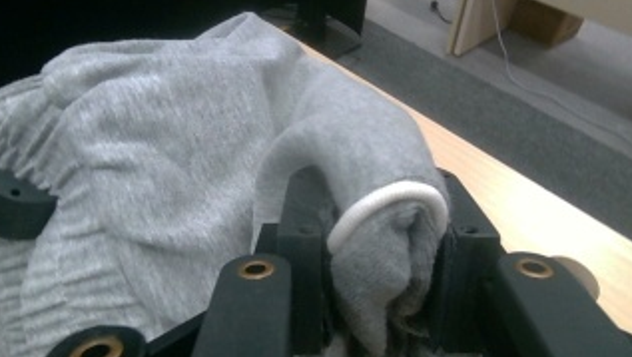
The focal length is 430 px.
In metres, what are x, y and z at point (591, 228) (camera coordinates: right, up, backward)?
(0.268, -0.048, -0.413)

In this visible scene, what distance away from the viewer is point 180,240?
0.406 feet

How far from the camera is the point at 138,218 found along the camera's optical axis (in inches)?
5.02

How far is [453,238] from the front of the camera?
0.079 metres

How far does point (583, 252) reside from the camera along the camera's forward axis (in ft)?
1.294

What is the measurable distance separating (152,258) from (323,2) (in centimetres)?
149.5

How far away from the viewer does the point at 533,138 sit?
156.4cm

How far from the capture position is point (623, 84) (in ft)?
5.819

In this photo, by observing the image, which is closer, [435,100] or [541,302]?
[541,302]

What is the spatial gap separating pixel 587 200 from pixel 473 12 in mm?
851

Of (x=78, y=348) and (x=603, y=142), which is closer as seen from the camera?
(x=78, y=348)

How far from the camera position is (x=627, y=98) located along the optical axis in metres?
1.711

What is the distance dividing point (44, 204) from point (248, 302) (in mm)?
105

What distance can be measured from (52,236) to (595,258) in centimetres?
42.6

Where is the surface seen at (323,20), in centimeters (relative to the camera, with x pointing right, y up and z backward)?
(2.9, 56.7, -154.4)

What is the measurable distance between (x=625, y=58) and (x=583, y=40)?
0.195 metres

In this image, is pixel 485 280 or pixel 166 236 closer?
pixel 485 280

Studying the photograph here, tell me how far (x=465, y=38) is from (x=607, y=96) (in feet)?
2.031

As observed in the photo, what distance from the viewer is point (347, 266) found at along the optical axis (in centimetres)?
8.1

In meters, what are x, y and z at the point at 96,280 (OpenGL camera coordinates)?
(-0.064, -0.030, -0.129)

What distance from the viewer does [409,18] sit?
207.5 centimetres

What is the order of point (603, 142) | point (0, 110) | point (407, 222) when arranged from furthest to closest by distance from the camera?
point (603, 142) → point (0, 110) → point (407, 222)

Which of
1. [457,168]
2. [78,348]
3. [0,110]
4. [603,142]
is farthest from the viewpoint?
[603,142]
